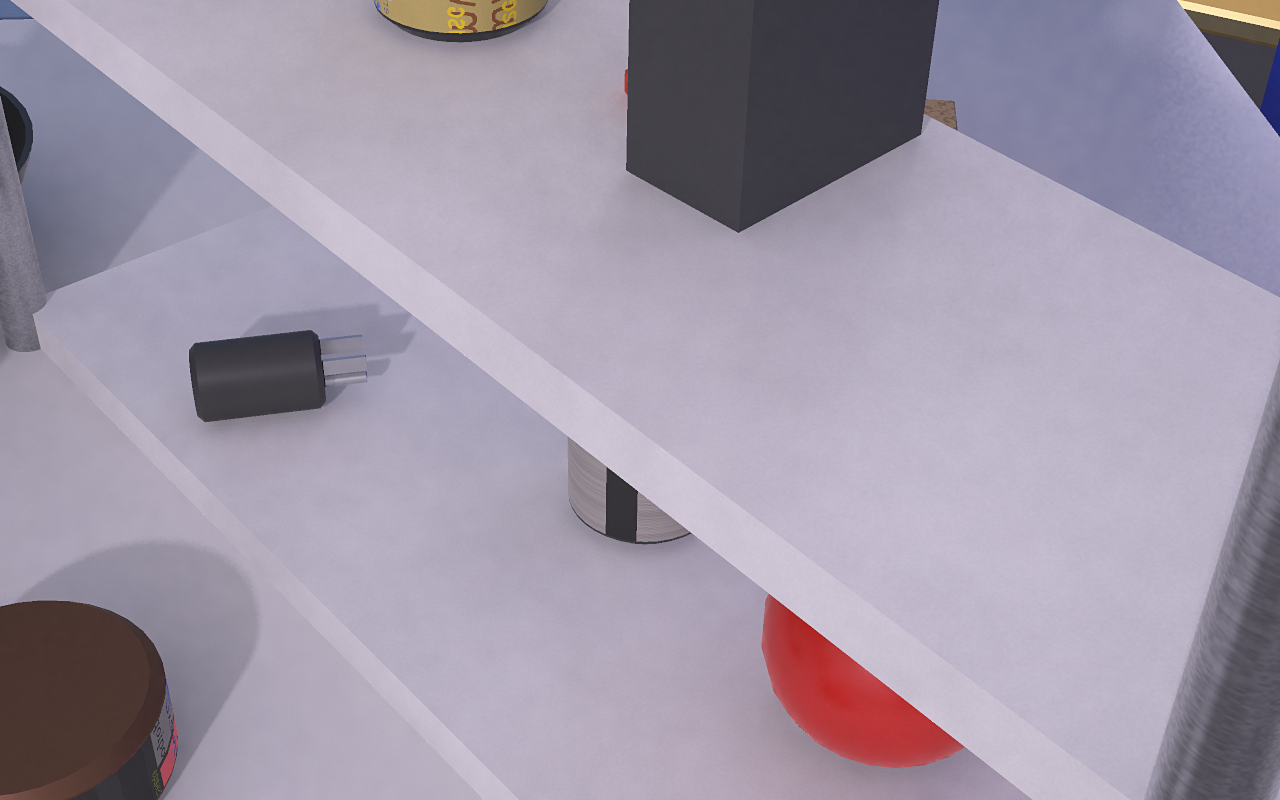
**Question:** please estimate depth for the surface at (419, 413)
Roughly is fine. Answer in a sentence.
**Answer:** From the look of it, the surface at (419, 413) is 66 cm from the camera.

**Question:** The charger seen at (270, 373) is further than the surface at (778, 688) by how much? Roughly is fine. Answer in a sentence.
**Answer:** Compared with the surface at (778, 688), the charger seen at (270, 373) is farther from the lens by 12 cm.

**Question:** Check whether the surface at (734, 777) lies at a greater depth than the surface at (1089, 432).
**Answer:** yes

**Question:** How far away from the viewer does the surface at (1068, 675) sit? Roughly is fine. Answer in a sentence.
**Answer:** The distance from the camera to the surface at (1068, 675) is 33 cm.

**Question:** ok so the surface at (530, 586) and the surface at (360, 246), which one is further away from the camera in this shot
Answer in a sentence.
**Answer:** Given the surface at (530, 586) and the surface at (360, 246), the farther one from the lens is the surface at (530, 586).

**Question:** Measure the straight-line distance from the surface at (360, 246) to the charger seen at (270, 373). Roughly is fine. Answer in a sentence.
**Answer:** The charger seen at (270, 373) lies at a distance from the surface at (360, 246) of about 20 cm.

